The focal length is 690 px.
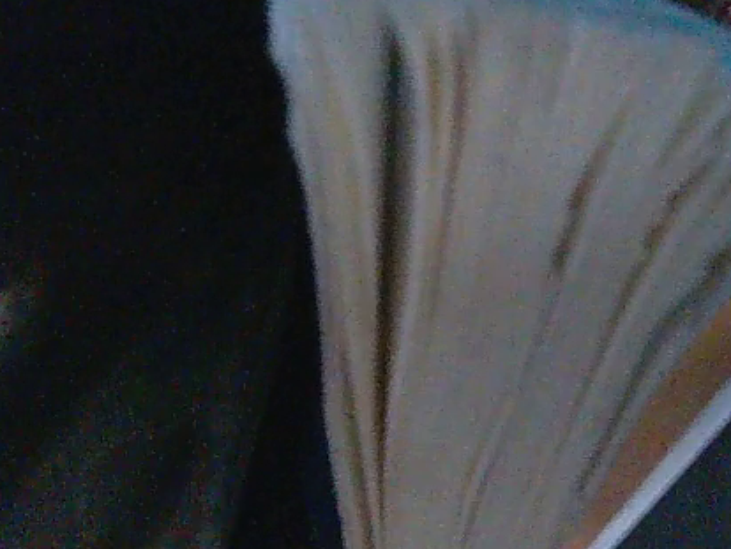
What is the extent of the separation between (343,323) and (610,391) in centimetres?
2.3

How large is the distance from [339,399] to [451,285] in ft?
0.042

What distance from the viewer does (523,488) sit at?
56 millimetres

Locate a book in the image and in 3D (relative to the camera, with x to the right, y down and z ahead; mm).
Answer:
(507, 346), at (11, 6, 53)

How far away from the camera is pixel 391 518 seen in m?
0.055

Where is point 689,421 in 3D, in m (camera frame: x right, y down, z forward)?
(0.056, 0.025, 0.113)

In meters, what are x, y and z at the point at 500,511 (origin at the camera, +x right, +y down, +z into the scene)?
(0.011, 0.020, 0.056)

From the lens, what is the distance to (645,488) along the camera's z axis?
120mm

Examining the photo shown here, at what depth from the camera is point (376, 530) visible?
56 mm

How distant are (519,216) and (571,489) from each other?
0.94 inches

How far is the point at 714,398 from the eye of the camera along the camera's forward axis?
4.33 inches

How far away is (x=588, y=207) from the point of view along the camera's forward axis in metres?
0.054

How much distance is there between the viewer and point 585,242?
0.054 meters

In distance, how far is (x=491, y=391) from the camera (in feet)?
0.176
